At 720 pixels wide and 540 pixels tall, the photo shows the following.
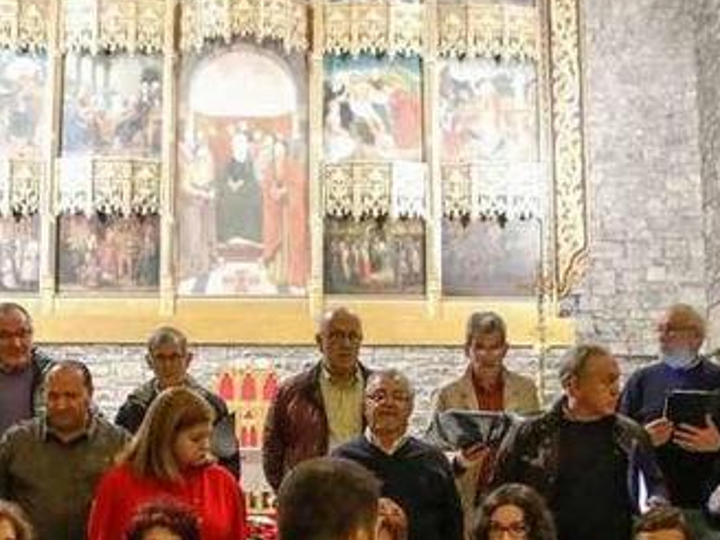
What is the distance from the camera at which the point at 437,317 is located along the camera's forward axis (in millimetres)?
12794

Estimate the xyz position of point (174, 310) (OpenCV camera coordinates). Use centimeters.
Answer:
(-177, 39, 1262)

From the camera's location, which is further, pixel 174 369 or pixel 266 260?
pixel 266 260

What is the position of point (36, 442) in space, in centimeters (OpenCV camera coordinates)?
(-112, 59, 457)

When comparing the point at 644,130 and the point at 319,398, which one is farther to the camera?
the point at 644,130

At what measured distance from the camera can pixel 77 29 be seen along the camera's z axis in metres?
13.0

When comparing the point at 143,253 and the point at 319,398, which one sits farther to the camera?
the point at 143,253

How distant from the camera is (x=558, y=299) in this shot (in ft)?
42.5

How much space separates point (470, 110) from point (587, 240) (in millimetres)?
1721

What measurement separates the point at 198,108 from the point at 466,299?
3215 millimetres

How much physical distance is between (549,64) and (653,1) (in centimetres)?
132

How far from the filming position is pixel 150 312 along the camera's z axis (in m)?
12.6

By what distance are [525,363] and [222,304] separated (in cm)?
295

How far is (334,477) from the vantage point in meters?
2.27

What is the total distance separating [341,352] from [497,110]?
8.29 metres

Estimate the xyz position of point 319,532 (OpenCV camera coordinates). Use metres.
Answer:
(-0.07, 0.44, 2.23)

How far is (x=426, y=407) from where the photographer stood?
41.4 ft

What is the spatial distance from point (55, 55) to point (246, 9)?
6.38 ft

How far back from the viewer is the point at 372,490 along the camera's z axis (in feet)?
7.42

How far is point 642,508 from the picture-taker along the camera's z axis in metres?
4.79

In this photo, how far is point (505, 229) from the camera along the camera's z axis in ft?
43.0
